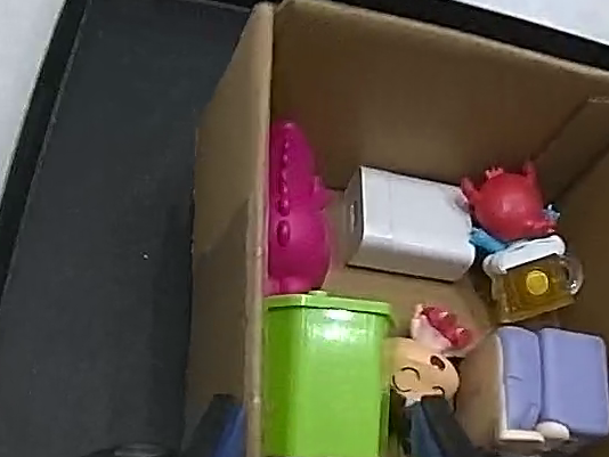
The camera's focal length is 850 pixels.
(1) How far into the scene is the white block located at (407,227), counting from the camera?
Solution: 313 millimeters
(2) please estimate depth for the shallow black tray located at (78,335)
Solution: 286 millimeters
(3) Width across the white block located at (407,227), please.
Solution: 48 millimeters
